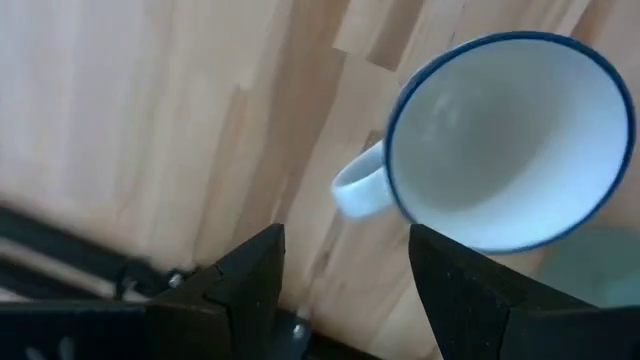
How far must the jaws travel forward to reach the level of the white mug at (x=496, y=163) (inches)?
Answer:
I'd say 1.1in.
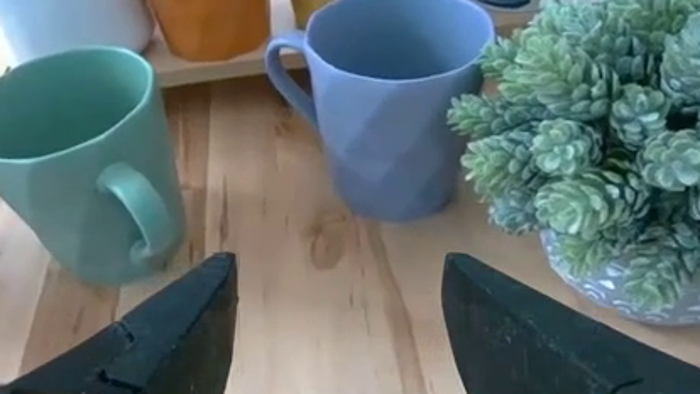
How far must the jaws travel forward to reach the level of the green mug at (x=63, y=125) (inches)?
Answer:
I'd say 7.3in.
